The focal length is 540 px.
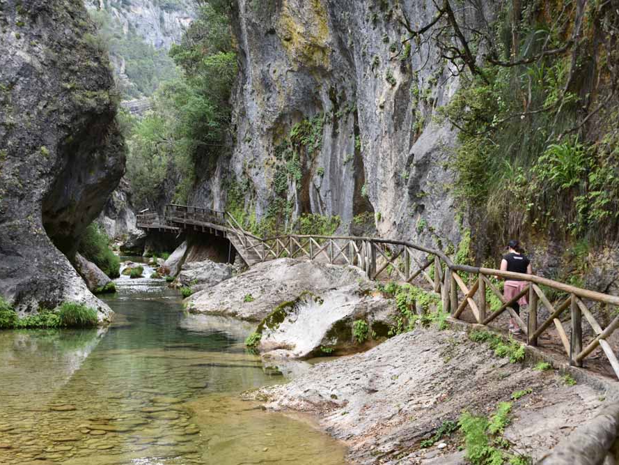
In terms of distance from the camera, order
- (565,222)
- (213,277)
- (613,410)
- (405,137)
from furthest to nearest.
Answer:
1. (213,277)
2. (405,137)
3. (565,222)
4. (613,410)

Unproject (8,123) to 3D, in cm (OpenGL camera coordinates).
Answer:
(-928, 335, -1677)

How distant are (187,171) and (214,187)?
17.1ft

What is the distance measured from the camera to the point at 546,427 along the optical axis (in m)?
4.51

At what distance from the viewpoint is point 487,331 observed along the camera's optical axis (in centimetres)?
712

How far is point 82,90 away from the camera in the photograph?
62.3 ft

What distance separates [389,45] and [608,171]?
11.8 meters

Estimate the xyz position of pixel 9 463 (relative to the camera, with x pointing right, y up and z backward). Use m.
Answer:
(-3.10, -2.38, -5.61)

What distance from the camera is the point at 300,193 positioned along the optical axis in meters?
27.5

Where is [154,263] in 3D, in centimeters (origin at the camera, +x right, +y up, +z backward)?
(-1172, -231, -4075)

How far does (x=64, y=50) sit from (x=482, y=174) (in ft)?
49.5

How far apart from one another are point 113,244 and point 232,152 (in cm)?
2602

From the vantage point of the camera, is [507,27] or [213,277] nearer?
[507,27]

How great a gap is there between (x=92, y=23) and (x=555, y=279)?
62.7ft

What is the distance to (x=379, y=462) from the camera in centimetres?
528

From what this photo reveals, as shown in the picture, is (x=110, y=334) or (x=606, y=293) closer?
(x=606, y=293)

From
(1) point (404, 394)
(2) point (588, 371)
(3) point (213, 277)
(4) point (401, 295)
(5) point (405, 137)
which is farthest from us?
(3) point (213, 277)

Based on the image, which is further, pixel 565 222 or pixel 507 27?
pixel 507 27

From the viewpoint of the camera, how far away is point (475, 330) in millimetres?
7377

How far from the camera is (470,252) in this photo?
11.3m

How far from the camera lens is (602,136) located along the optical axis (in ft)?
27.5

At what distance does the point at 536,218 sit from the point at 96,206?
66.8ft

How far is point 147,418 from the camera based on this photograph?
7.27 metres
